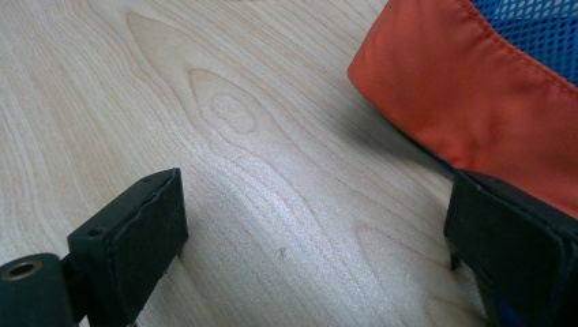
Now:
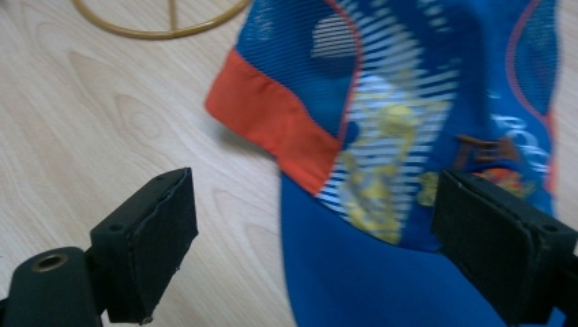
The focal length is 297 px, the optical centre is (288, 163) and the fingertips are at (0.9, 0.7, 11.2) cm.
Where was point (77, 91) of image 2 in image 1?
[133, 63]
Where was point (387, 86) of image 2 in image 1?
out of view
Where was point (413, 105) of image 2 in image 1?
out of view
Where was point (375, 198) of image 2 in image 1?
out of view
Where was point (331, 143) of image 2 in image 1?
out of view
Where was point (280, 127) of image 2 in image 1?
[483, 120]
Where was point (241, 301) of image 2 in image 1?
out of view
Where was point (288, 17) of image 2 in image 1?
out of view
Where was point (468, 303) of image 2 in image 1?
out of view
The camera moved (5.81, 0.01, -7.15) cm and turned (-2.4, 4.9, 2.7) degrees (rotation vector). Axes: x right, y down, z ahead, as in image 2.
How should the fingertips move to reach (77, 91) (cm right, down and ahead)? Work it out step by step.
Same point in image 1: (133, 63)
Lens distortion: small
Without the rotation = (133, 63) rotated by (2.4, -4.9, -2.7) degrees = (91, 52)
Shift in y = 52 - 91 = -39 px
Pixels from centre = 52 - 163 = -111 px
Depth = (focal length * move down - pixels from centre * move ahead) / shift = (297 * 0.01 - (-111) * (-7.15)) / (-39) = (2.97 - 793.65) / (-39) = -790.68 / (-39) = 20.3 cm
Right of the camera: about -14.6 cm
Down from the camera: about -4.9 cm
Offset = (right, down, depth) - fingertips = (-14.6, -4.9, 20.3) - (0.9, 0.7, 11.2) = (-15.5, -5.6, 9.1) cm
Between the fingers? no
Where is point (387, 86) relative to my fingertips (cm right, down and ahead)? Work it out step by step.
Same point in image 1: out of view, so can't triangulate
Depth: about 12.4 cm
Right of the camera = (x - centre x) * depth / focal length = (387 - 288) * 12.4 / 297 = 4.1 cm
Down from the camera = (y - centre y) * depth / focal length = (86 - 163) * 12.4 / 297 = -3.2 cm
Offset = (right, down, depth) - fingertips = (4.1, -3.2, 12.4) - (0.9, 0.7, 11.2) = (3.2, -3.9, 1.2) cm
Between the fingers? no
